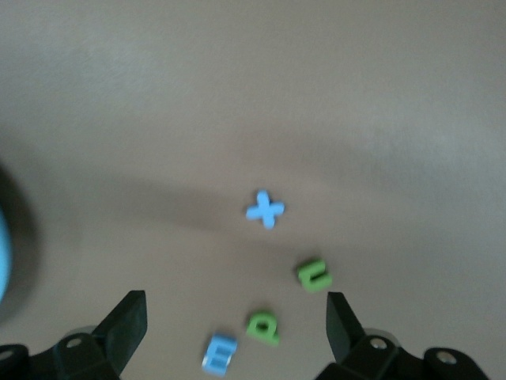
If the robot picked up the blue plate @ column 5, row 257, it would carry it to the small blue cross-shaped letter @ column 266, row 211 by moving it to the right in the frame.
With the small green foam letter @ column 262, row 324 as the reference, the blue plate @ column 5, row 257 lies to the left in the picture.
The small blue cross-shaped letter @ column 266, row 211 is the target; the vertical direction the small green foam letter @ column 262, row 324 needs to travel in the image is up.
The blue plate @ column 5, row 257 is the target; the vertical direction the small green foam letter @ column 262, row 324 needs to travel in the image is up.
